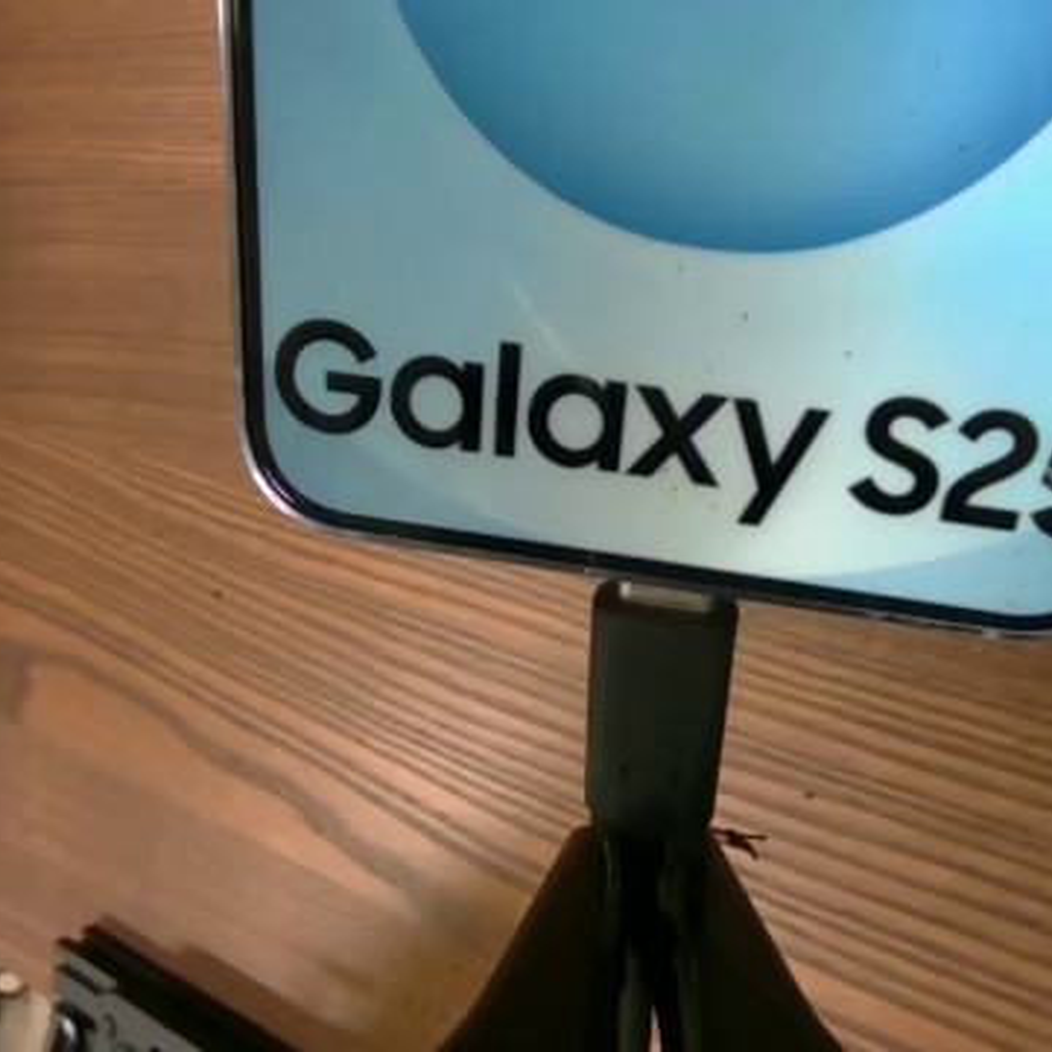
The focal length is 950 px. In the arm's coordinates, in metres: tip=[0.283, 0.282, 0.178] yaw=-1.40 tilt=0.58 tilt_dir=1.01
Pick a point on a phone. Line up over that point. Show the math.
Phone: at (743, 279)
Where the gripper would land: (946, 621)
Gap right in the picture ≈ 0.019 m (as if seen from straight overhead; perspective puts the point's pixel left of the landing spot)
Gap up in the picture ≈ 0.053 m
Picture right, in the arm's axes = (cos(yaw), sin(yaw)) = (cos(-1.40), sin(-1.40)) = (0.170, -0.985)
Picture up, in the arm's axes = (-sin(yaw), cos(yaw)) = (0.985, 0.170)
Move = gap right × picture right + gap up × picture up = 0.019 × (0.170, -0.985) + 0.053 × (0.985, 0.170) = (0.055, -0.010) m
New position = tip + move = (0.283, 0.282) + (0.055, -0.010) = (0.338, 0.272) m
Distance to move = √(0.055² + (-0.010)²) = 0.056 m
Lined up before moving (within 0.02 m)? 0.056 ≥ 0.02, so no
